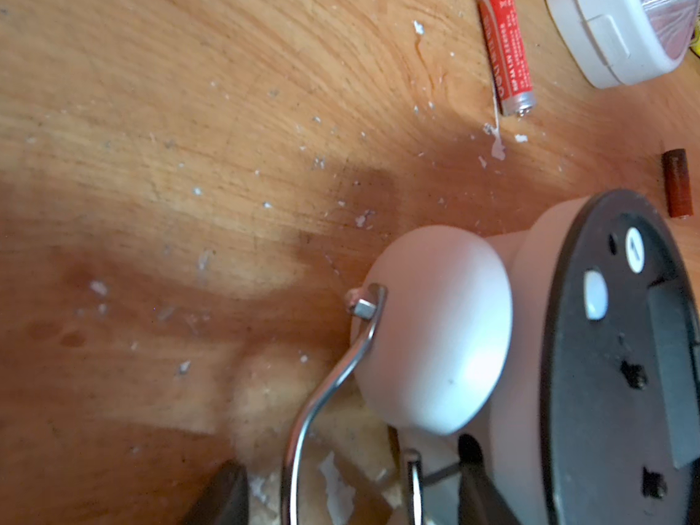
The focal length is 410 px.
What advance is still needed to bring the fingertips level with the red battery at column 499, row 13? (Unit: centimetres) That'd be 13.3 centimetres.
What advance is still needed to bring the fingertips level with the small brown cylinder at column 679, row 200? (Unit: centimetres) That'd be 23.1 centimetres.
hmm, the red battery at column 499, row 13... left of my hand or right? It's right for the red battery at column 499, row 13.
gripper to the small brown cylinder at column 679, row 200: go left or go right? Looks like right.
